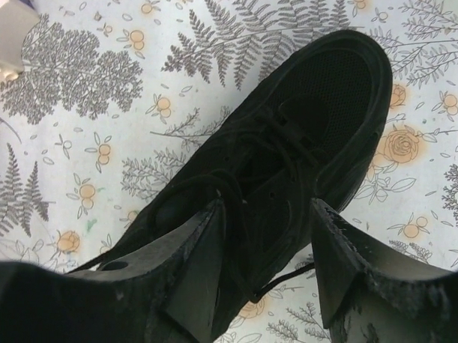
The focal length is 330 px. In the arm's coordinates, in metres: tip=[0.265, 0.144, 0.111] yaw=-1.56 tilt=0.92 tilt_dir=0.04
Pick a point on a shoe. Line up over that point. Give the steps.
Shoe: at (290, 147)
Going straight down, the gripper lands at: (268, 203)
Offset right in the image ≈ 0.011 m
Offset up in the image ≈ 0.030 m
Image right, in the arm's axes = (cos(yaw), sin(yaw)) = (cos(-1.56), sin(-1.56)) = (0.011, -1.000)
Image up, in the arm's axes = (-sin(yaw), cos(yaw)) = (1.000, 0.011)
Move = offset right · image right + offset up · image up = 0.011 · (0.011, -1.000) + 0.030 · (1.000, 0.011) = (0.030, -0.011) m
Target = tip + move = (0.265, 0.144) + (0.030, -0.011) = (0.295, 0.133) m
Distance to move = √(0.030² + (-0.011)²) = 0.032 m
Lined up to begin with (within 0.02 m)? 0.032 ≥ 0.02, so no
